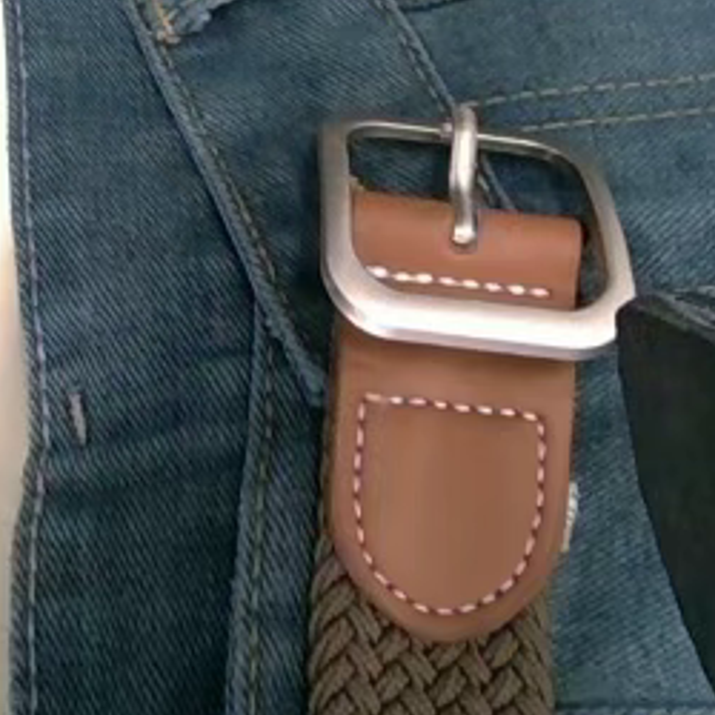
Prompt: If the silver buckle swapped spots with whatever lies at the centre of the frame, would the centre item head left or right?
Response: right

Prompt: If you had to point to where the silver buckle is, would you point right or left of centre?
Response: right

